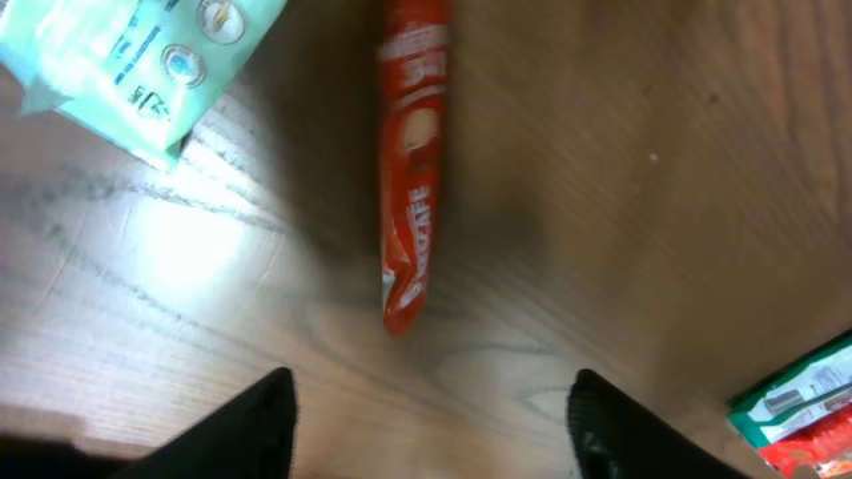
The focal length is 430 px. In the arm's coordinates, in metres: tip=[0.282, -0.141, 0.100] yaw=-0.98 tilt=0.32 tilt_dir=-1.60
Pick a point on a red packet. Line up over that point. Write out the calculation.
Red packet: pixel (413, 57)
Going straight down, the gripper lands at: (359, 166)
Error right in the image: about 0.020 m
Error up in the image: about 0.047 m
Image right, in the arm's axes = (cos(yaw), sin(yaw)) = (cos(-0.98), sin(-0.98)) = (0.557, -0.830)
Image up, in the arm's axes = (-sin(yaw), cos(yaw)) = (0.830, 0.557)
Move = error right * image right + error up * image up = 0.020 * (0.557, -0.830) + 0.047 * (0.830, 0.557) = (0.050, 0.010) m
Goal = tip + move = (0.282, -0.141) + (0.050, 0.010) = (0.332, -0.131) m
Distance to move = sqrt(0.050^2 + 0.010^2) = 0.051 m
Lined up already (within 0.02 m)? 0.051 >= 0.02, so no
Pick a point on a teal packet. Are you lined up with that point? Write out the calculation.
Teal packet: pixel (128, 64)
Going straight down, the gripper lands at: (359, 166)
Error right in the image: about -0.065 m
Error up in the image: about 0.050 m
Image right, in the arm's axes = (cos(yaw), sin(yaw)) = (cos(-0.98), sin(-0.98)) = (0.557, -0.830)
Image up, in the arm's axes = (-sin(yaw), cos(yaw)) = (0.830, 0.557)
Move = error right * image right + error up * image up = -0.065 * (0.557, -0.830) + 0.050 * (0.830, 0.557) = (0.005, 0.082) m
Goal = tip + move = (0.282, -0.141) + (0.005, 0.082) = (0.287, -0.059) m
Distance to move = sqrt(0.005^2 + 0.082^2) = 0.082 m
Lined up (within 0.02 m)? 0.082 >= 0.02, so no
